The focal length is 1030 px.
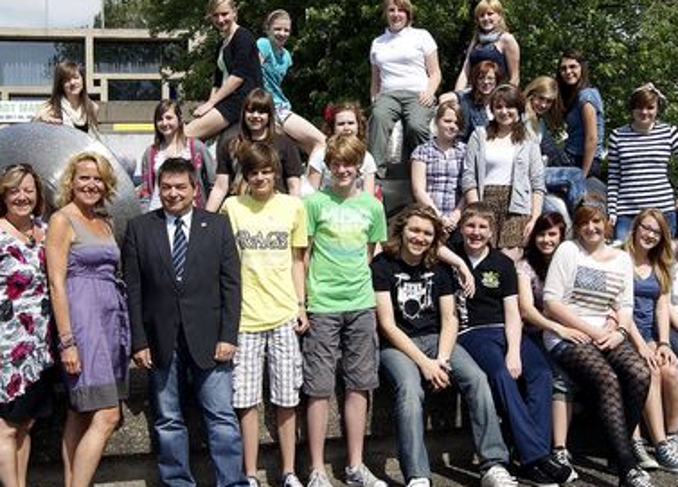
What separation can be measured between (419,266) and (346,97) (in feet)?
41.1

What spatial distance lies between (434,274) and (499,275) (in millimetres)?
419

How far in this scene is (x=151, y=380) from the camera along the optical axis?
17.0 feet

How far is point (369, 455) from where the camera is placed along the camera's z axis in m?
6.06

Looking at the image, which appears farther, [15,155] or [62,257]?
[15,155]

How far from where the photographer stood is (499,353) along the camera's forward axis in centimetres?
592

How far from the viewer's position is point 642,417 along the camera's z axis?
630 centimetres

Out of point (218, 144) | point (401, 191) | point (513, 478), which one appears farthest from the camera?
point (401, 191)

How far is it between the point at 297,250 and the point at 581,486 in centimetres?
206

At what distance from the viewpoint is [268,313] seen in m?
5.42

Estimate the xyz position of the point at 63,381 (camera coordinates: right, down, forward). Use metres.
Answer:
(-1.36, 0.69, 5.09)

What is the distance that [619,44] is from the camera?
17.8 meters

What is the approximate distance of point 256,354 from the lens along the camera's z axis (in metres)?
5.38

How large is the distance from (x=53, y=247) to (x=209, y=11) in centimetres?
294

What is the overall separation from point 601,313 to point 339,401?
66.0 inches

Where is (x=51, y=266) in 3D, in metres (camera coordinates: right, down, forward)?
(-1.35, 0.11, 4.78)

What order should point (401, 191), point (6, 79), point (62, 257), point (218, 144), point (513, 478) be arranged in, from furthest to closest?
point (6, 79) → point (401, 191) → point (218, 144) → point (513, 478) → point (62, 257)

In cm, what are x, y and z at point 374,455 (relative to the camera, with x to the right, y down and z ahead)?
(21, 123, 607)

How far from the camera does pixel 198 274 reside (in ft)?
16.8

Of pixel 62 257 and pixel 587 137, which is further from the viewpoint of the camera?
pixel 587 137

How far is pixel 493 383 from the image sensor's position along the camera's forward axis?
5856 millimetres

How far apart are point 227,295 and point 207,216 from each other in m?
0.42

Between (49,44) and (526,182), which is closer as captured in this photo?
(526,182)
